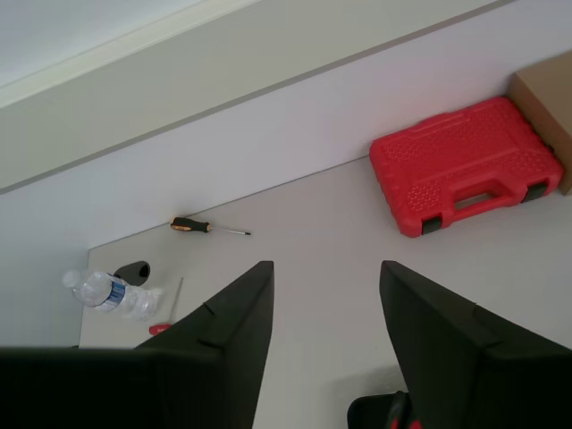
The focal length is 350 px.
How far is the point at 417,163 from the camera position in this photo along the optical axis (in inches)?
23.77

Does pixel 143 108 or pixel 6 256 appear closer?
pixel 143 108

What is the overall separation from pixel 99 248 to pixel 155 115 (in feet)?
1.424

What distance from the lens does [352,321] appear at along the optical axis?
1.872 ft

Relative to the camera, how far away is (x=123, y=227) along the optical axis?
32.28 inches

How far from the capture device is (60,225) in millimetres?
779

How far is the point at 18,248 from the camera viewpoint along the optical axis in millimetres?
826

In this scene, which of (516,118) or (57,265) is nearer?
(516,118)

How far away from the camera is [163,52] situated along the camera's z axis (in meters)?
0.468

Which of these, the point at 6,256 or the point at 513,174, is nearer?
the point at 513,174

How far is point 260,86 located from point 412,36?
0.762 ft

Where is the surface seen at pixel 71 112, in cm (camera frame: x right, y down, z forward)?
(-32.7, -15.5, 53.2)

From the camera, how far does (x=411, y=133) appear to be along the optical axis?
63.5 centimetres

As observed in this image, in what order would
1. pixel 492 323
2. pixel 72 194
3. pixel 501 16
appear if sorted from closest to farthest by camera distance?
1. pixel 492 323
2. pixel 501 16
3. pixel 72 194

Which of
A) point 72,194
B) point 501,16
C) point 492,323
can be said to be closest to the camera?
point 492,323

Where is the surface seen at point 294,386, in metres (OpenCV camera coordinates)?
(0.013, 0.272, 0.550)

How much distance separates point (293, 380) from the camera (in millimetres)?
555

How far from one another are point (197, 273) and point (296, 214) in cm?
23.7

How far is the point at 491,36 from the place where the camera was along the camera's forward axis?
0.527m

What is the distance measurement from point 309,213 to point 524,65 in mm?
448

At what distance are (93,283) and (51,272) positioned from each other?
1.536 feet

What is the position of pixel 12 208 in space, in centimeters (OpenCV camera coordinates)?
(-55.8, -1.1, 70.8)

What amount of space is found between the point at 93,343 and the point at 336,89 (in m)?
0.693
